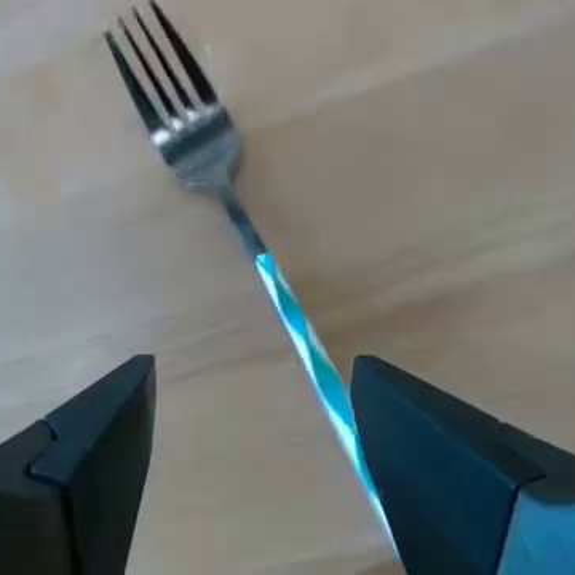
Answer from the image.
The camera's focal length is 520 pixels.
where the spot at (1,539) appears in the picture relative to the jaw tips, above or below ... below
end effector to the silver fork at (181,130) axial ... 7.2 cm
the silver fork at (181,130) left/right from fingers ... 2.2 cm left
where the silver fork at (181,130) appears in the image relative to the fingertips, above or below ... above
